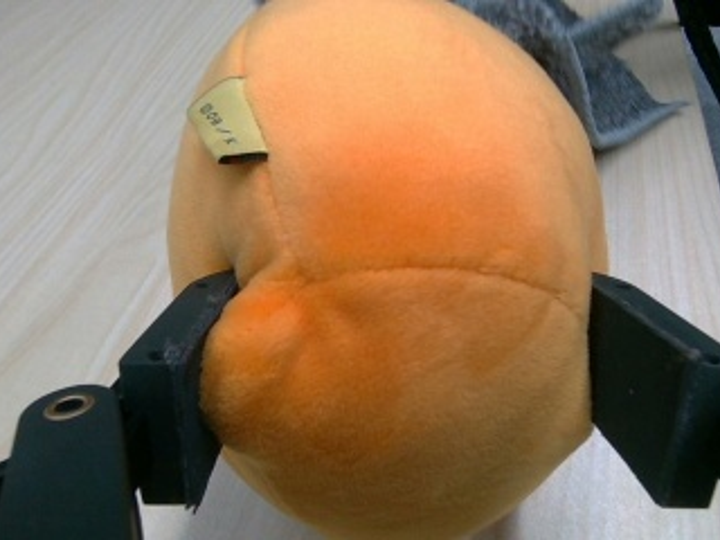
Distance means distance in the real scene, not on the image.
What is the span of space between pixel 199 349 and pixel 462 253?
0.040 meters

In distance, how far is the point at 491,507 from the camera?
0.252ft

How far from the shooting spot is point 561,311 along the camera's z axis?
74 mm

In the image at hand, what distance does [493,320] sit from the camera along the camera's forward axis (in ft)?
0.225

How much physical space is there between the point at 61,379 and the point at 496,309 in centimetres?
17.9

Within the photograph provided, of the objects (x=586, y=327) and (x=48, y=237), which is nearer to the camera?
(x=586, y=327)

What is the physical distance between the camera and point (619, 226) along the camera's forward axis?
0.646ft

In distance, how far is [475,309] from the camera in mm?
68

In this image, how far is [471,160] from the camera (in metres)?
0.070

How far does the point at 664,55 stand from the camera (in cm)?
26.6

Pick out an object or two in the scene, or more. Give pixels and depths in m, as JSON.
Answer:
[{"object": "small yellow tag", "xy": [226, 115], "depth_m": 0.077}, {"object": "orange plush toy", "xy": [392, 271], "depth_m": 0.067}]

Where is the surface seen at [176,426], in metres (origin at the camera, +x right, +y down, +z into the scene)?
(-0.025, 0.022, 0.067)

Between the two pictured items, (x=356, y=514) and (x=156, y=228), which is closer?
(x=356, y=514)

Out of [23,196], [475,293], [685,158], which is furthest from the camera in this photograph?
[23,196]

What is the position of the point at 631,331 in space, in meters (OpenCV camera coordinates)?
(0.041, 0.009, 0.073)

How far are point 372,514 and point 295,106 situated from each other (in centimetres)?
6.3

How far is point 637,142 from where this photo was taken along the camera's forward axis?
226 millimetres

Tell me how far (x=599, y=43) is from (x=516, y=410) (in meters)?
0.263
